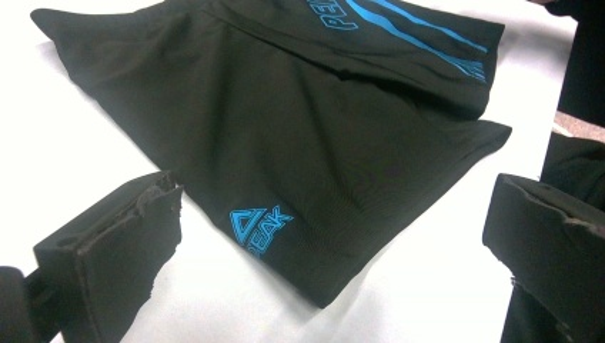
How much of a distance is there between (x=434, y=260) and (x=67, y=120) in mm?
251

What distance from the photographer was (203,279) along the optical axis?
150mm

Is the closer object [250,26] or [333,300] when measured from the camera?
[333,300]

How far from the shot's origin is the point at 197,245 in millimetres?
161

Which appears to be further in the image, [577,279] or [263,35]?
[263,35]

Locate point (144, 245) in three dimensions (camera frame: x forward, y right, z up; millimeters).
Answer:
(72, -37, -17)

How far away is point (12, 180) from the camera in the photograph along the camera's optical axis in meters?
0.17

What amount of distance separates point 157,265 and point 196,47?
24.3cm

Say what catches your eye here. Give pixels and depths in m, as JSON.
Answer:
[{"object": "shorts", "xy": [307, 129], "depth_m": 0.218}]

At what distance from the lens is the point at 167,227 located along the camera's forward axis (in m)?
0.08

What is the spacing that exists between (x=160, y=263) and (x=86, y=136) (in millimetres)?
169

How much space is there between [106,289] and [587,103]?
4.711 ft

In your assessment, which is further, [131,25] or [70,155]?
[131,25]

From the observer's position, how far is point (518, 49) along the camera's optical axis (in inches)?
14.24

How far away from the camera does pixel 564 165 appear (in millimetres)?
297

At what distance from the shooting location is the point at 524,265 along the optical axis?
2.94 inches

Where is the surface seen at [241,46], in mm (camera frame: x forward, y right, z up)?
(280, -55, 114)

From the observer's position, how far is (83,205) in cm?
16.9
